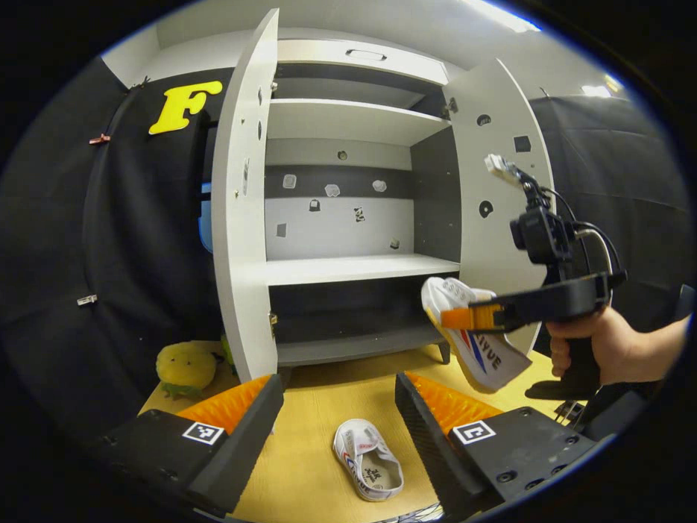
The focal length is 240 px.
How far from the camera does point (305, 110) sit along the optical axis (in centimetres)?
46.8

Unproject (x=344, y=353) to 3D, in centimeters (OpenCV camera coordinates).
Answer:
(-0.6, 22.3, 47.7)

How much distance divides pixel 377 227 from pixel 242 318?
0.603m

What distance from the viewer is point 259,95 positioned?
266 millimetres

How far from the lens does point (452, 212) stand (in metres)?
0.580

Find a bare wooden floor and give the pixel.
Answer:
[309, 456]

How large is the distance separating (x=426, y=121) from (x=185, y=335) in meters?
1.132

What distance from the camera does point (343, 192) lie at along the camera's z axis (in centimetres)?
72.4

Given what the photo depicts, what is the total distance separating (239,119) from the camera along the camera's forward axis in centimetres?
18.9

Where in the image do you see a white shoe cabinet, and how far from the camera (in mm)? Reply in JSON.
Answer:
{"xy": [347, 270], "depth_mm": 518}

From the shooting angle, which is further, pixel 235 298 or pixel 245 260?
pixel 245 260

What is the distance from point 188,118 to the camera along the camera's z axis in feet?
1.978

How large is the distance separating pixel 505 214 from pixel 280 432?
666mm

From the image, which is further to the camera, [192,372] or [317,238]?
[317,238]

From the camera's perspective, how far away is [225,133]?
169mm

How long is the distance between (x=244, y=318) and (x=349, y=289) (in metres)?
0.523

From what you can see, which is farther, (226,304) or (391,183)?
(391,183)

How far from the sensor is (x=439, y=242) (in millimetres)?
646

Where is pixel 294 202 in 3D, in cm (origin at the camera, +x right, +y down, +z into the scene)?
(-16.3, -20.6, 69.8)
